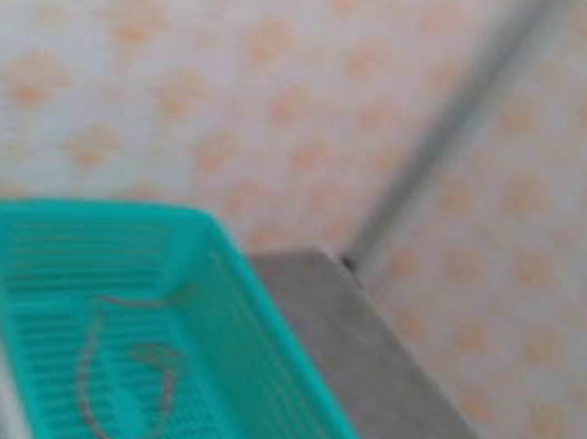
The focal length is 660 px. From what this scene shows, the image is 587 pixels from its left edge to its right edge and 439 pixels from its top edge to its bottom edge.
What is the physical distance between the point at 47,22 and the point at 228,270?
0.938 feet

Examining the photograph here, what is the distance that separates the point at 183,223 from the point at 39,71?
0.736 ft

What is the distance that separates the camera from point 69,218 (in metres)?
0.598

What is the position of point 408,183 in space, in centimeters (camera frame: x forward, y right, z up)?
(94.2, 15.3, 4.7)

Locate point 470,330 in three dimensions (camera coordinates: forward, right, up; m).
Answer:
(0.903, 0.231, -0.149)

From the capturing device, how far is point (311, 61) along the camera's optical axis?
0.692m

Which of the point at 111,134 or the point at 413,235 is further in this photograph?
the point at 413,235

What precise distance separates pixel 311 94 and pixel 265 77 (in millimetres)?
74

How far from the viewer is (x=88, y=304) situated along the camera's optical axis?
648mm

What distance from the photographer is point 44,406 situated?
1.748 ft

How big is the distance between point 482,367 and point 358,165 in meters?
0.312

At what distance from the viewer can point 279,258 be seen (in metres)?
0.893

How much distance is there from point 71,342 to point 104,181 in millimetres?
160

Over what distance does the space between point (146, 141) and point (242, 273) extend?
0.158 m

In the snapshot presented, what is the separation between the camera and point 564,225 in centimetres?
82.1

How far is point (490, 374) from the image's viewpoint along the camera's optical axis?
88.3 centimetres

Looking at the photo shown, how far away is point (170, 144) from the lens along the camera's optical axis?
0.653m

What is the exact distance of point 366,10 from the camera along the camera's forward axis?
2.266ft

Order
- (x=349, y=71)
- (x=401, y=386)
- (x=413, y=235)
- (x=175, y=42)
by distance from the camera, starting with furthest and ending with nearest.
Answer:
(x=413, y=235) > (x=401, y=386) > (x=349, y=71) > (x=175, y=42)

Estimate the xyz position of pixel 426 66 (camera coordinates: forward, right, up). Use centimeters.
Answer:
(81.1, 15.0, 17.4)

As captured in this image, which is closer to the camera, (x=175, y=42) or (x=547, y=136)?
(x=175, y=42)

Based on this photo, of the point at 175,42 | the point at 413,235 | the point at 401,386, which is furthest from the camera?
the point at 413,235
